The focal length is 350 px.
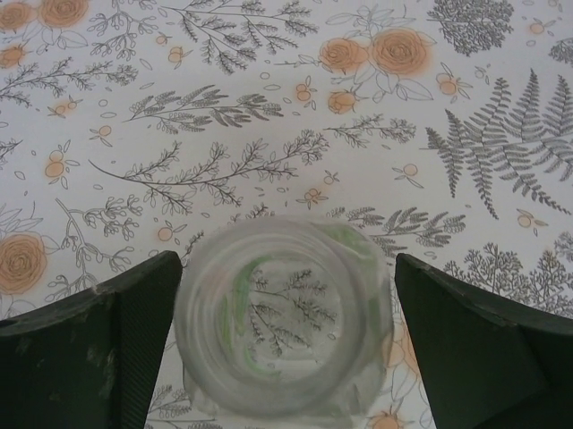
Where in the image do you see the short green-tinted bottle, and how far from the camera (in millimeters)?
(285, 326), 200 millimeters

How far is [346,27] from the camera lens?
0.837ft

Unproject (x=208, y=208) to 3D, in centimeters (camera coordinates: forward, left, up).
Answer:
(22.4, 4.8, 0.4)

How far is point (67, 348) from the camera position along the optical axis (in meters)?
0.074

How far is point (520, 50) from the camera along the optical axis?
24.1cm

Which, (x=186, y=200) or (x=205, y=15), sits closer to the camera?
(x=186, y=200)

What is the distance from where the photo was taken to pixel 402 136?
0.229 meters

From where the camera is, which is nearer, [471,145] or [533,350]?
[533,350]

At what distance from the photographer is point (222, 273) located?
0.205 meters

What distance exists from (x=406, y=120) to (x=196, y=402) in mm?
216

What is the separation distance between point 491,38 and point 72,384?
0.304 m

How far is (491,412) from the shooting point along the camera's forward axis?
8.1 centimetres

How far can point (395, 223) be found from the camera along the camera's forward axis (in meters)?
0.214

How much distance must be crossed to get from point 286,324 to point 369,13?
22.8cm

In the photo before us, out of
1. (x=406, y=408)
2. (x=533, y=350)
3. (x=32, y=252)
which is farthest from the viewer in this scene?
(x=32, y=252)

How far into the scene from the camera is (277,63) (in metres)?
0.250

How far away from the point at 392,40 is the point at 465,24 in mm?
54

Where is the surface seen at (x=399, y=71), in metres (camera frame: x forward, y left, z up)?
(0.242, -0.081, 0.100)
